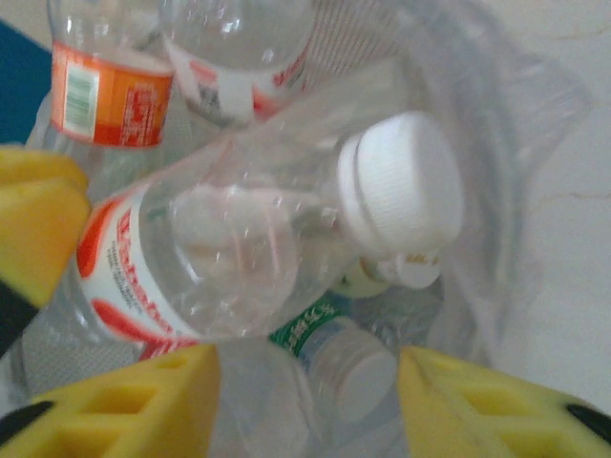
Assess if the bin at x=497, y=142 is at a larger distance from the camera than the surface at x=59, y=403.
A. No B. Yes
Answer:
B. Yes
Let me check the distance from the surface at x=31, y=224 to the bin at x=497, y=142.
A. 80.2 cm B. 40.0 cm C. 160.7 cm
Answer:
B. 40.0 cm
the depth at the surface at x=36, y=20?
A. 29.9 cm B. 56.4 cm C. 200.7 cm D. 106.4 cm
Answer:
B. 56.4 cm
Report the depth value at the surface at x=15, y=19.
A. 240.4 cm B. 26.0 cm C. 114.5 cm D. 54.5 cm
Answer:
D. 54.5 cm
